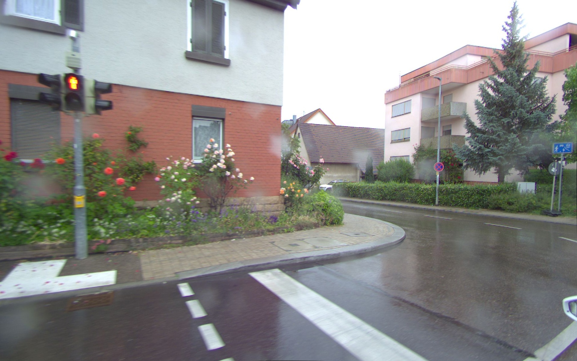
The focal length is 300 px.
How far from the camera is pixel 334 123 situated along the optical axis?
44393 mm

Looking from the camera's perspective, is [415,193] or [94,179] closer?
[94,179]

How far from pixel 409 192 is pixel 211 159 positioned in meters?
18.1

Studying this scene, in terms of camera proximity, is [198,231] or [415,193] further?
[415,193]

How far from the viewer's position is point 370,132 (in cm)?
4556

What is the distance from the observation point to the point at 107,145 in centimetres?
694

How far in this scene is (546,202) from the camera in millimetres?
14352

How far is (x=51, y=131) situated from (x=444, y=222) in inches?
798

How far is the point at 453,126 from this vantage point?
1090 inches

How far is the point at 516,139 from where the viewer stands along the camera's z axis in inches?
712

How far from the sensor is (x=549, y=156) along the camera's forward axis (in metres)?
17.3

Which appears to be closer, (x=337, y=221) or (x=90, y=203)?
(x=90, y=203)

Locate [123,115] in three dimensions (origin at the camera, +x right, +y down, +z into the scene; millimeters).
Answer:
(-3998, -1539, 7081)

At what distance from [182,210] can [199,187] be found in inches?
26.0

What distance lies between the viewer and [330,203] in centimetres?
941

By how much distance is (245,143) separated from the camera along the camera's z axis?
8.56m

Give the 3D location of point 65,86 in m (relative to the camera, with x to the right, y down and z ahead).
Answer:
(-3.59, -1.47, 4.71)

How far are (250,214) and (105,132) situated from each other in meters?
3.85

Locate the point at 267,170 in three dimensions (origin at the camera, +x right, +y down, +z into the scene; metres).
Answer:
(-0.71, -0.34, 8.98)

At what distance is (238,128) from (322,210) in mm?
3496

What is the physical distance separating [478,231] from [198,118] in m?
16.6

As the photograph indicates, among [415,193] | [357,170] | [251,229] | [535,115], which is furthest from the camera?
[357,170]

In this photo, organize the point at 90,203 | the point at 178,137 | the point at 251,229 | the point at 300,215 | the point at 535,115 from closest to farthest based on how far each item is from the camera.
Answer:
the point at 90,203, the point at 251,229, the point at 178,137, the point at 300,215, the point at 535,115
